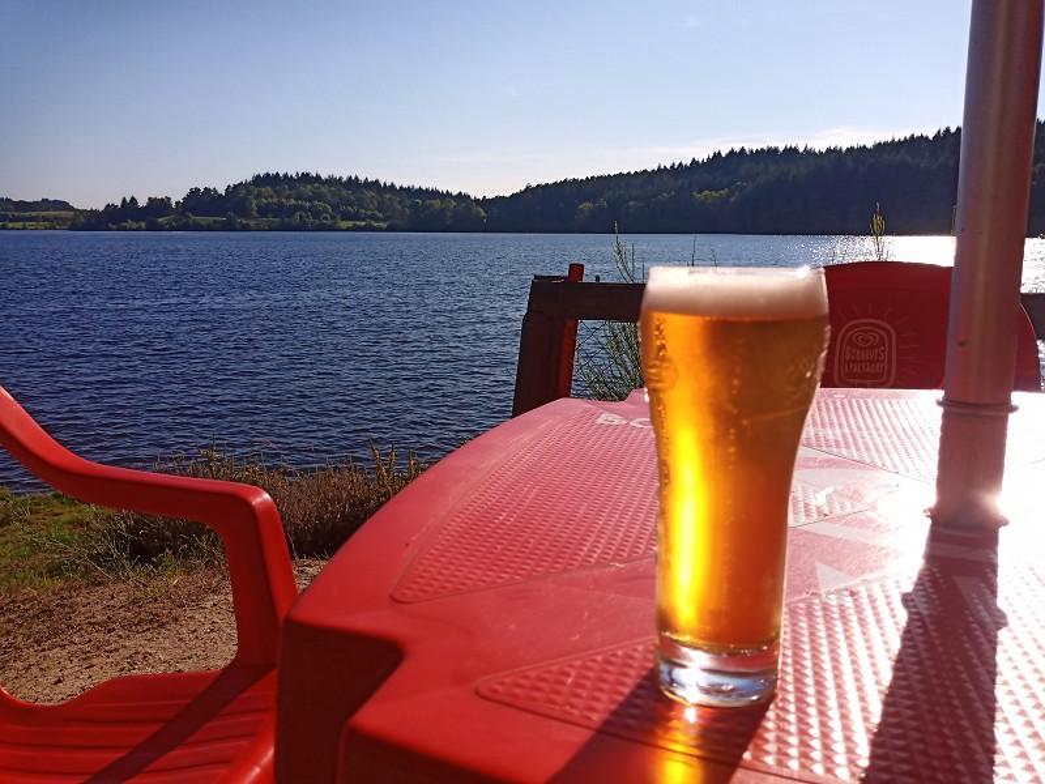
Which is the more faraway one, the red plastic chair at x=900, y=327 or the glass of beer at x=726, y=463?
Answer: My answer is the red plastic chair.
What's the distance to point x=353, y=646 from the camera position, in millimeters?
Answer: Approximately 625 mm.
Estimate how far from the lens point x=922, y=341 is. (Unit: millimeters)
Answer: About 1846 mm.
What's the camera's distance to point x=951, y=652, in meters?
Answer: Its depth is about 0.611 m.
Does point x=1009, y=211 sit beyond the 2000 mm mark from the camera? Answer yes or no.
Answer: No.
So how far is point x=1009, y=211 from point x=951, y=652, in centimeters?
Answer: That's roughly 23.9 cm.
